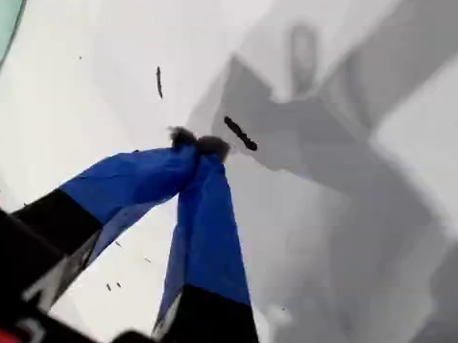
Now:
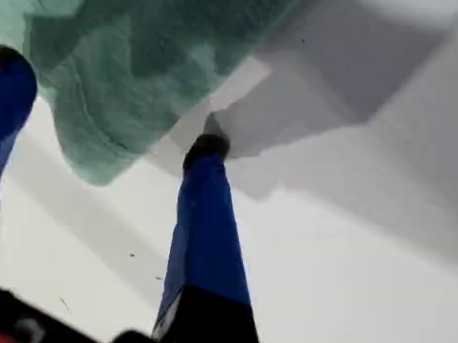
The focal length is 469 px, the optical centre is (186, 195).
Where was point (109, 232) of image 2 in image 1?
out of view
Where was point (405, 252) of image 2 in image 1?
[102, 153]
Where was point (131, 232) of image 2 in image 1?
out of view
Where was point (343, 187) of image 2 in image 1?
[75, 106]
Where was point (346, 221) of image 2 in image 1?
[78, 132]
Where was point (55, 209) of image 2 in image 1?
out of view
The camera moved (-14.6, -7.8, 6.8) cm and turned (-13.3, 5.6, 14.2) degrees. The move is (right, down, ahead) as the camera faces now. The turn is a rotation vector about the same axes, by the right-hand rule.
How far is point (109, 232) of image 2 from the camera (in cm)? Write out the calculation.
Match in image 1: out of view, so can't triangulate
Estimated depth ≈ 23.8 cm
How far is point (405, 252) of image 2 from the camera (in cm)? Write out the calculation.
Match in image 1: (102, 153)
Lens distortion: small
With the camera's turn undone = (102, 153) rotated by (13.3, -5.6, -14.2) degrees = (27, 67)
Shift in x = 27 - 405 = -378 px
Pixels from centre = 27 - 186 = -159 px
Depth = (focal length × move right - pixels from centre × move ahead) / shift = (469 × (-14.6) - (-159) × 6.8) / (-378) = (-6847.4 - (-1081.2)) / (-378) = -5766.2 / (-378) = 15.3 cm
